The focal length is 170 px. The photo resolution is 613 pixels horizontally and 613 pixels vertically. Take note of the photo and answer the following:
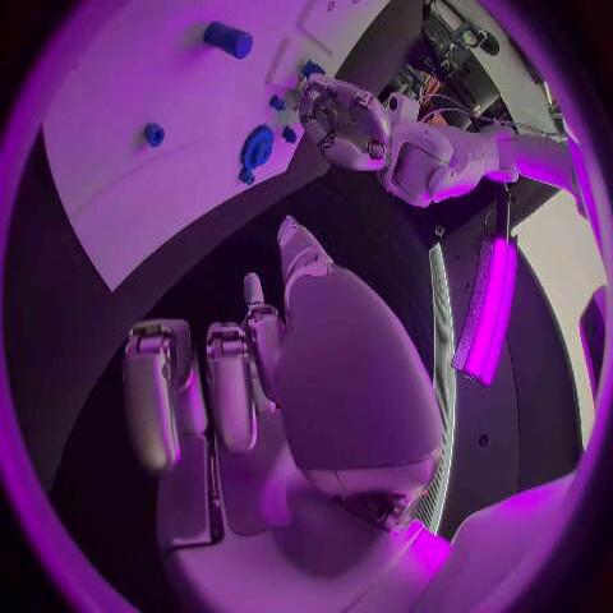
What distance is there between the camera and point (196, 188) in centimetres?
17.7

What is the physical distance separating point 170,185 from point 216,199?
0.104m

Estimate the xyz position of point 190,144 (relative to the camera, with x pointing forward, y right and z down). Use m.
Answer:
(0.122, -0.112, -0.130)

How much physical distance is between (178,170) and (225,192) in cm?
11.5

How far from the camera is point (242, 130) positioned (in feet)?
0.556

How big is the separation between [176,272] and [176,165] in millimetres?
189

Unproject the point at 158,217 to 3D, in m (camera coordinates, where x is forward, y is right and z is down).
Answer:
(0.149, -0.167, -0.082)

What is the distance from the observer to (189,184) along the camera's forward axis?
162 millimetres

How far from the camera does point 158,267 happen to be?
210 mm

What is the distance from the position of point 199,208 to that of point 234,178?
6.8 centimetres

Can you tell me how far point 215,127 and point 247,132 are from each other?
62 mm

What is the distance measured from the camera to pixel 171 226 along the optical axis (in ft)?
0.592

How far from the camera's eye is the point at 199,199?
7.83 inches

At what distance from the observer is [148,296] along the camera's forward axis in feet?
0.723

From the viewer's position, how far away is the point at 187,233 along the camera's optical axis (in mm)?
228

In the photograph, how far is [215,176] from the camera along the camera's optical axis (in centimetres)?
19.4

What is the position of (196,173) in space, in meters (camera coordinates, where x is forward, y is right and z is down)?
(0.158, -0.126, -0.126)

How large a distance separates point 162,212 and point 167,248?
6.9 centimetres
